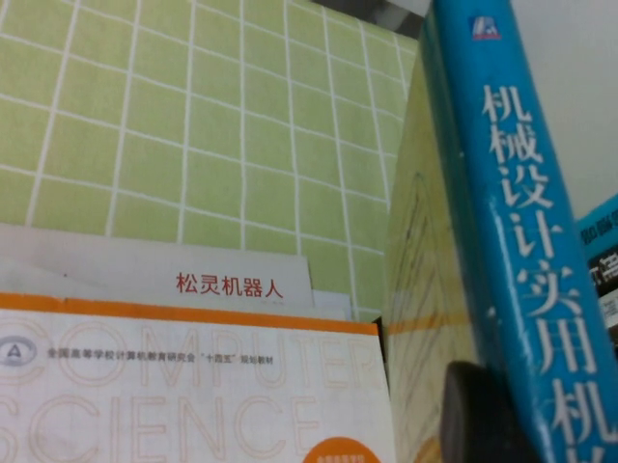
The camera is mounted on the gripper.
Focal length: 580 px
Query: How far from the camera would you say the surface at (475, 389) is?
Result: about 96 mm
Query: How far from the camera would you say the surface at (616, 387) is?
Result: about 84 mm
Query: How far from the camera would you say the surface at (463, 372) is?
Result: about 103 mm
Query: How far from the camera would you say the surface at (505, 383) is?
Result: about 92 mm
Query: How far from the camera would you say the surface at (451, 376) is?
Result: about 107 mm
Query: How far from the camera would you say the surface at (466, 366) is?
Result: about 106 mm
